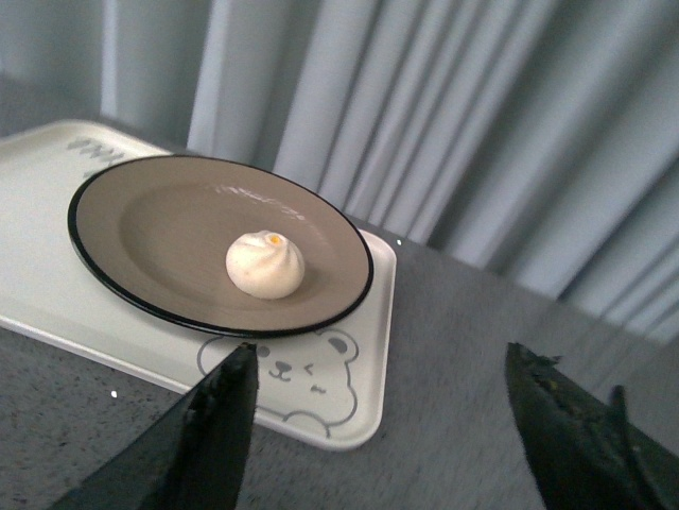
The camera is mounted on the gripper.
Which sideways error, right or left from the camera's view, does the cream-white bun have when the gripper is the reference?
left
To bring the cream-white bun within the gripper's grasp, should the gripper travel toward the camera image's left side?
yes
